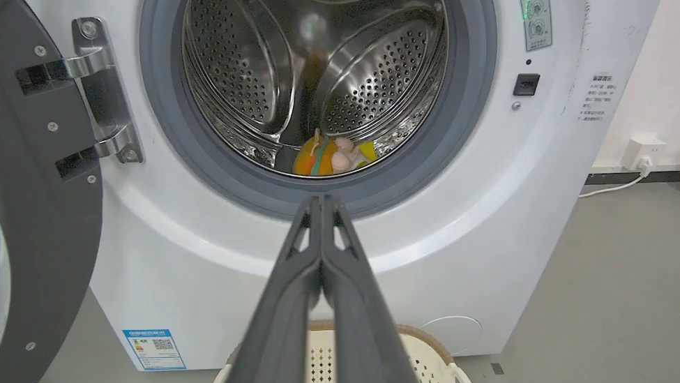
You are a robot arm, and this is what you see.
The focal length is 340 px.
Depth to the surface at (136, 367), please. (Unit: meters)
around 0.539 m

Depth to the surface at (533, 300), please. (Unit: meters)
around 0.716 m

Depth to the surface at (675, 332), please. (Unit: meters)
around 0.651 m

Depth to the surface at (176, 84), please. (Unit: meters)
around 0.328 m

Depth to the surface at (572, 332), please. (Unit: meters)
around 0.657 m

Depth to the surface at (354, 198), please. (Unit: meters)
around 0.416 m

